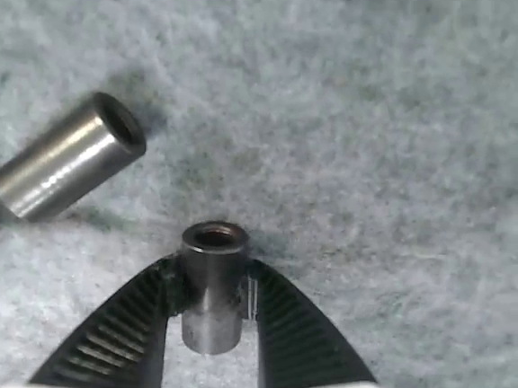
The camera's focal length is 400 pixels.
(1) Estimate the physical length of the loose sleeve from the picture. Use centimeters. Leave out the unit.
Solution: 3.8
